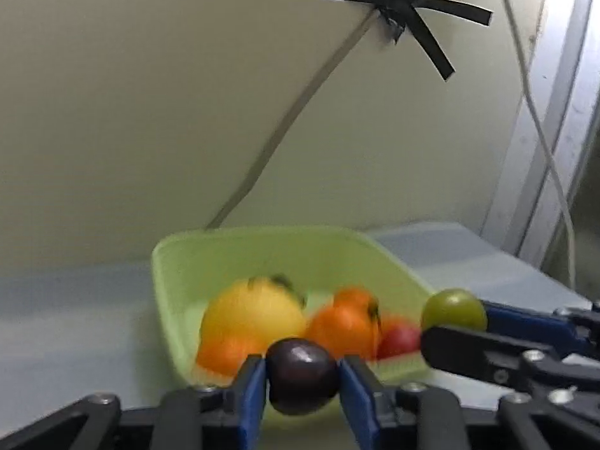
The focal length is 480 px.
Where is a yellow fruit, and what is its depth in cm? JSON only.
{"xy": [251, 312], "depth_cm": 25.2}
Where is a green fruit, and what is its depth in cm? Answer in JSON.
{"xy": [453, 309], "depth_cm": 18.4}
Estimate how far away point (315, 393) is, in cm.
14.6
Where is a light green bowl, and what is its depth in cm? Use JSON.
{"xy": [197, 258], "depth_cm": 34.3}
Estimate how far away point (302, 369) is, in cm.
14.6
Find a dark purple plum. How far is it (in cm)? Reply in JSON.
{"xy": [302, 376], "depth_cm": 14.5}
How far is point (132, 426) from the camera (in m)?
0.09
